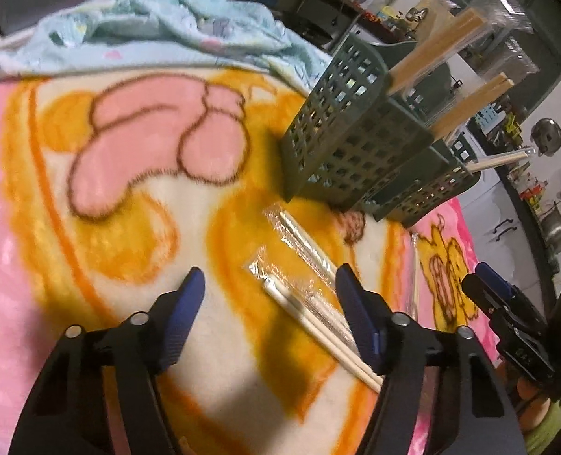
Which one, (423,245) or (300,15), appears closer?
(423,245)

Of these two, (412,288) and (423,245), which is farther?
(423,245)

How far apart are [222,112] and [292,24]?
1.207 m

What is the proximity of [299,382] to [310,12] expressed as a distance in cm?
167.6

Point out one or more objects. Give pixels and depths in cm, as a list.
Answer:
- crumpled light blue cloth (157, 29): 18.5 cm

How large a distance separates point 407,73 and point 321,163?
0.084 metres

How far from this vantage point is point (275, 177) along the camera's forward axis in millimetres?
191

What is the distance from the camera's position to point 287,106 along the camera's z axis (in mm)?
254

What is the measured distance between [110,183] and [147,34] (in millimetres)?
215

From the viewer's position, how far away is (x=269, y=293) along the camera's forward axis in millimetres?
142

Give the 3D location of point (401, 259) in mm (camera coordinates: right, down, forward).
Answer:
(127, 34, 230)

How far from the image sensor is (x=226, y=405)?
0.100 m

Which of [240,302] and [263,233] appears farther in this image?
[263,233]

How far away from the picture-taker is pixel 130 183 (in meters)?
0.128

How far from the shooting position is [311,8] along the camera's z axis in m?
1.014

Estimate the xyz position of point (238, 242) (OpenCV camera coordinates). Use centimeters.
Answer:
(-2.6, 0.9, 14.9)

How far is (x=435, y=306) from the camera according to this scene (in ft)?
0.758

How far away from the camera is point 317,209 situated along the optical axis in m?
0.198
